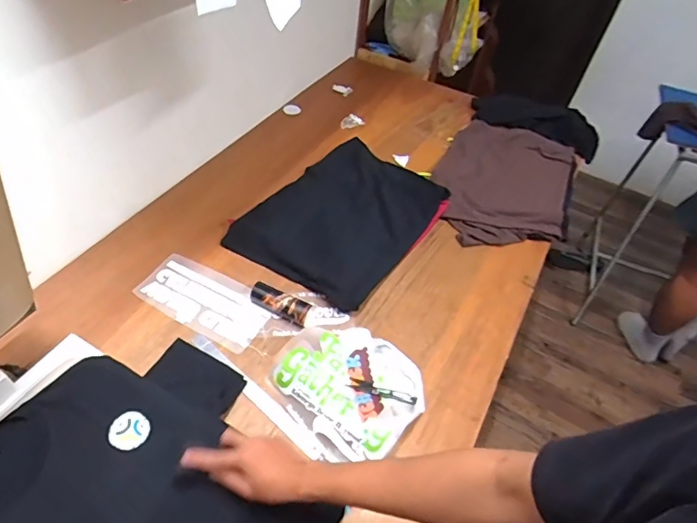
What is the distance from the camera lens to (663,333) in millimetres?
2024

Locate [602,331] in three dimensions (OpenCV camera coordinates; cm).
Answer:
(108.6, 30.3, 213.1)

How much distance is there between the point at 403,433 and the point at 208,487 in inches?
13.23

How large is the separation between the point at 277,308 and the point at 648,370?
1817 millimetres

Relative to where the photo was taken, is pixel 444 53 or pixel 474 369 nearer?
pixel 474 369

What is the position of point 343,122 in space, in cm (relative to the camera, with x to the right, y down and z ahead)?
(-1.8, -44.1, 149.5)

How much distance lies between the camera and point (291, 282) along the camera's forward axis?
3.351ft

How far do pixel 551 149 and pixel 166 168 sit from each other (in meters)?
1.140

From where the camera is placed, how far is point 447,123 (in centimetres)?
162.9

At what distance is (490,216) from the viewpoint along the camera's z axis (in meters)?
1.242

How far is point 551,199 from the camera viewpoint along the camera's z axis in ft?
4.968

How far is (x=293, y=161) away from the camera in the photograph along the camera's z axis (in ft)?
4.314

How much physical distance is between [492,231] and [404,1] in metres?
0.967

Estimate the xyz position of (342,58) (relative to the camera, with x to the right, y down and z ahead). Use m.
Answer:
(-0.024, -0.735, 1.706)

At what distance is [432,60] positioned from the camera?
1.652 m

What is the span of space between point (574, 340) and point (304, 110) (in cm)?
146.7

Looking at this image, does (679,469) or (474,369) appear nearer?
(679,469)

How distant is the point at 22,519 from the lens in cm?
57.2

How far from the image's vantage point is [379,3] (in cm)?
169.7

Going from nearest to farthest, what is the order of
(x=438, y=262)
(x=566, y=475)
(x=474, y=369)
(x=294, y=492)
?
(x=566, y=475)
(x=294, y=492)
(x=474, y=369)
(x=438, y=262)

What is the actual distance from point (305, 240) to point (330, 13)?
88.5cm

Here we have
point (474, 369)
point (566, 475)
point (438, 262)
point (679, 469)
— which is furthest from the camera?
point (438, 262)

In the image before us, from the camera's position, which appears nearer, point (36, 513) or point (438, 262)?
point (36, 513)
